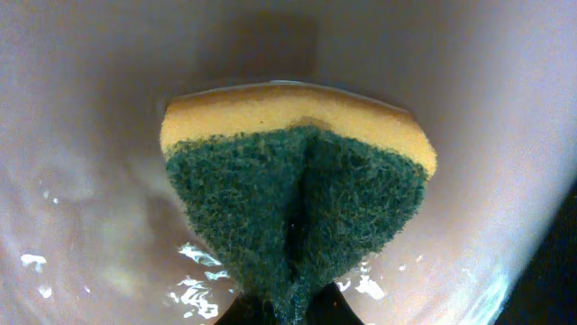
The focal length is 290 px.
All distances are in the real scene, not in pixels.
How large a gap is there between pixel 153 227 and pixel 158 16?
5.6 cm

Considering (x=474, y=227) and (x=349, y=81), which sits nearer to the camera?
(x=349, y=81)

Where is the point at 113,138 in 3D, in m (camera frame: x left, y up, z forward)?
(0.044, 0.006, 0.072)

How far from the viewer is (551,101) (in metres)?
0.085

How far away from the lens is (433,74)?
0.077 m

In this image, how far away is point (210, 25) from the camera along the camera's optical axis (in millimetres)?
66

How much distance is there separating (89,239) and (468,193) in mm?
115

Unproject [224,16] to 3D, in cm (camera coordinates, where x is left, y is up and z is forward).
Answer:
(1.5, 3.3, 6.6)

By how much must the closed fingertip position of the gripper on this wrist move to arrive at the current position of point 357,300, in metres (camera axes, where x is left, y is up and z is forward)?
(-0.025, -0.015, 0.009)

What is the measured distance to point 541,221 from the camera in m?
0.102

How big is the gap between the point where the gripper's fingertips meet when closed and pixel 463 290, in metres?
0.070

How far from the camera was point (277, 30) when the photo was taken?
0.223ft

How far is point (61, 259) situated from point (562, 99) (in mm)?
153

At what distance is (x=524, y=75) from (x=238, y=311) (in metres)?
0.096

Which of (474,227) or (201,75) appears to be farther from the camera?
(474,227)

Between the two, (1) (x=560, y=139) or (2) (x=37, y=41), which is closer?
(2) (x=37, y=41)

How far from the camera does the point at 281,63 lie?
71 millimetres

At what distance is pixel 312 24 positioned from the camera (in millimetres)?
69

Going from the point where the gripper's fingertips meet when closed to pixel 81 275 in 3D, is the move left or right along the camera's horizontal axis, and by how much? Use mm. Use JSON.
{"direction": "left", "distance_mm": 62}

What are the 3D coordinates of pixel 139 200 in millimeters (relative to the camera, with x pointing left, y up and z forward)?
(42, -10, 81)

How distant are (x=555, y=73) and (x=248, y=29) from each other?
0.086m

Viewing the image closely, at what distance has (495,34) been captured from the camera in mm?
75

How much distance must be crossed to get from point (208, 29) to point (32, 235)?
0.242 feet

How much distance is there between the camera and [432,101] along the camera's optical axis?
0.261 feet
